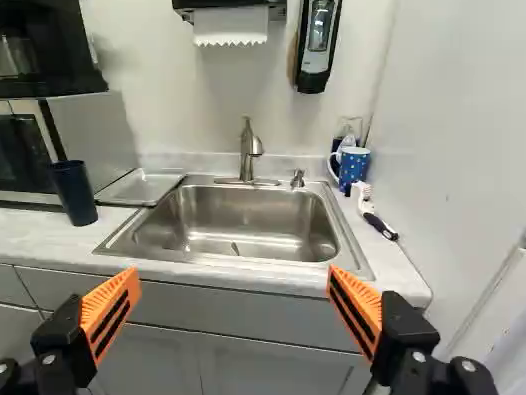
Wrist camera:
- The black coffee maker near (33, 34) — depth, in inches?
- 24.6 inches.
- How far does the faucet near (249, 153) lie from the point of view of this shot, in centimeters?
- 81.0 centimeters.
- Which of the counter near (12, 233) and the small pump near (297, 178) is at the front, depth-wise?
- The counter.
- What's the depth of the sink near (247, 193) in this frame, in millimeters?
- 891 millimeters.
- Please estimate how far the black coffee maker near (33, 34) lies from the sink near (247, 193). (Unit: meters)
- 0.777 meters.
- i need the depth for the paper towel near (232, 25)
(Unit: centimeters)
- 62.1 centimeters.
